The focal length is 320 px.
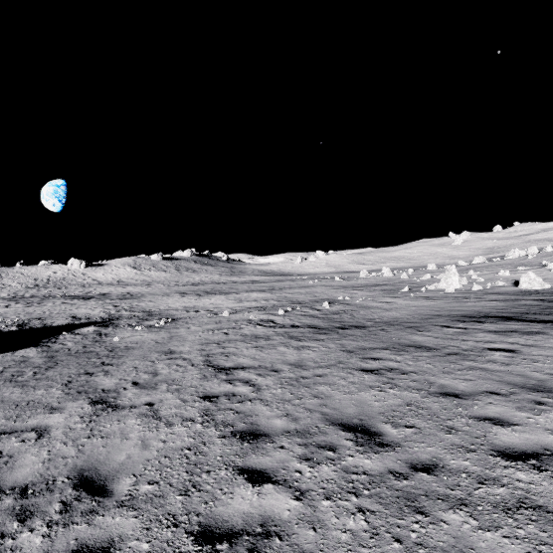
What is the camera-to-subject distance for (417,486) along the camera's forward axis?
12.6 ft

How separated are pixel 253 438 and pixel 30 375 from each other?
989 centimetres

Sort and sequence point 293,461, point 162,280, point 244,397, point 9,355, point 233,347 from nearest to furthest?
point 293,461, point 244,397, point 233,347, point 9,355, point 162,280

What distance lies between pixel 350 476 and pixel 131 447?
12.3ft

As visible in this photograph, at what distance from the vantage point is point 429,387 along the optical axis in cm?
686

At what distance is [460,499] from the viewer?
3575mm

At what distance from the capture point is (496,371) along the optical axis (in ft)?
24.5

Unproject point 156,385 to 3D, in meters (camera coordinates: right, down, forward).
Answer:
(-3.24, 2.99, 8.62)

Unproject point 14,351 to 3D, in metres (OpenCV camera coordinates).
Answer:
(-12.67, 3.70, 15.62)

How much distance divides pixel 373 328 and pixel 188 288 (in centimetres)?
3775

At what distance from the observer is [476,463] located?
4.17m

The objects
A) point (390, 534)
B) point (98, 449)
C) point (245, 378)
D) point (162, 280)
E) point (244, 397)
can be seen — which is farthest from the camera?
point (162, 280)

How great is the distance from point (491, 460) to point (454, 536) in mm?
1605

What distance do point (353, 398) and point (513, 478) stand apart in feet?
10.2

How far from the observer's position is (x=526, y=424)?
5.05 meters

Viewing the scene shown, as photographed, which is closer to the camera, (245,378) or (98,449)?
(98,449)

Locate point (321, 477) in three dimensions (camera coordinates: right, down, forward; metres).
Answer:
(0.62, 2.74, 4.18)

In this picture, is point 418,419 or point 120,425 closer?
point 418,419

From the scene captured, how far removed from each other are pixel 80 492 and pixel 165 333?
13177mm

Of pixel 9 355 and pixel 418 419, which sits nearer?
pixel 418 419

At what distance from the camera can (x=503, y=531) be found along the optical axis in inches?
122

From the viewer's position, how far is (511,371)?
738 centimetres

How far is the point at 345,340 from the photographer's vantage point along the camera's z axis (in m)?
11.8
